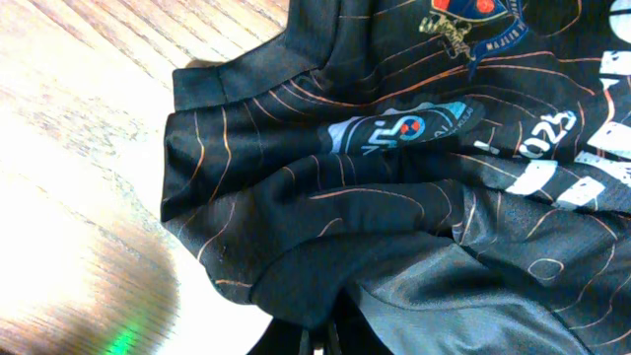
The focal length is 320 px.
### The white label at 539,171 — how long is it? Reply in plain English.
The length of the white label at 539,171 is about 17 millimeters.

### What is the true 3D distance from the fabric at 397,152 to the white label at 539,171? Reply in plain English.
The segment joining the fabric at 397,152 and the white label at 539,171 has a length of 57 millimeters.

